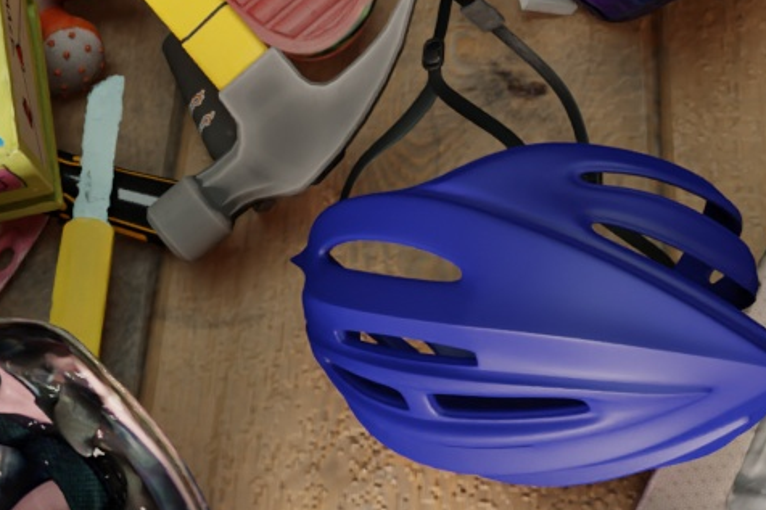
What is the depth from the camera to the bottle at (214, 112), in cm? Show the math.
Edge pixels: (165, 37), (261, 208)
Physical span across the line of sight ~ 10.2 cm
Span in the image = sqrt((261 - 165)**2 + (208 - 37)**2) = 196 px
Focal length ~ 1480 px
Depth = focal length * physical span / span in the image = 1480 * 10.2 / 196 = 77.0 cm
